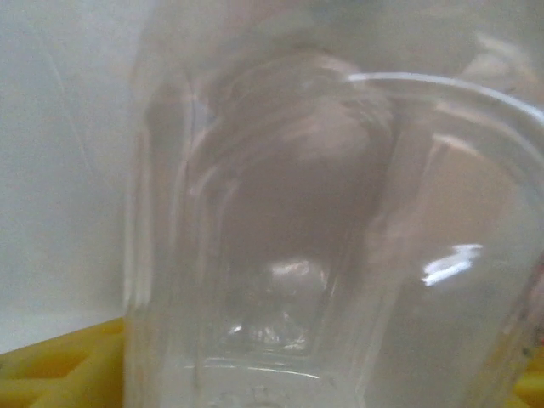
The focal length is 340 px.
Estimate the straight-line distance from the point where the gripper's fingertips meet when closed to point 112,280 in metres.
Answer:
0.049

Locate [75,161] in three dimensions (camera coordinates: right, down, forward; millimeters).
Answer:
(-49, -11, 83)

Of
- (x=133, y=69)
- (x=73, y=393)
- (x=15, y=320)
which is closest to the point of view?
(x=73, y=393)

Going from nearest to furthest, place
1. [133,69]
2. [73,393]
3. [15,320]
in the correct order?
[73,393], [133,69], [15,320]

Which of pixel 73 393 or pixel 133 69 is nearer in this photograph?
pixel 73 393

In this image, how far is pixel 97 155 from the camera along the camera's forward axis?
8.3 centimetres

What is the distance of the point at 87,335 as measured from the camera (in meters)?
0.076

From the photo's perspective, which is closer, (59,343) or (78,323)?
(59,343)

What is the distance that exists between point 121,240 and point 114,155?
0.078 ft

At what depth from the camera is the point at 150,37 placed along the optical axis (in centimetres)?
7.4

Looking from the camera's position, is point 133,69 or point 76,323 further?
point 76,323

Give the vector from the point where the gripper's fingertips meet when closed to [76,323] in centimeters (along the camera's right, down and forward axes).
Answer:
(-6.2, 0.2, 0.8)

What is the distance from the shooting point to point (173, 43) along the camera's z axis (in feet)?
0.244

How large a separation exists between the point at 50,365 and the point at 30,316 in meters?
0.040

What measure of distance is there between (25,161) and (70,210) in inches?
0.62

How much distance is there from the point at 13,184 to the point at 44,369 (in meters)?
0.047

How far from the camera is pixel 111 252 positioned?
0.093 m

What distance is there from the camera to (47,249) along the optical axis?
9.1 cm

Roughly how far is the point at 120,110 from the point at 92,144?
0.44 inches

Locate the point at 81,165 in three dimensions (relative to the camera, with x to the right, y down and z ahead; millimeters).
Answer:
(-48, -10, 83)

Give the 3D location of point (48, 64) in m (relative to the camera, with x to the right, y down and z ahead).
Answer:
(-0.051, -0.032, 0.075)

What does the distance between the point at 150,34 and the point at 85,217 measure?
0.049 metres

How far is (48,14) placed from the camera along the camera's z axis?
0.071 m

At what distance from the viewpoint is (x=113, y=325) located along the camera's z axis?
80mm

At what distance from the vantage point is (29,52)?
0.242ft
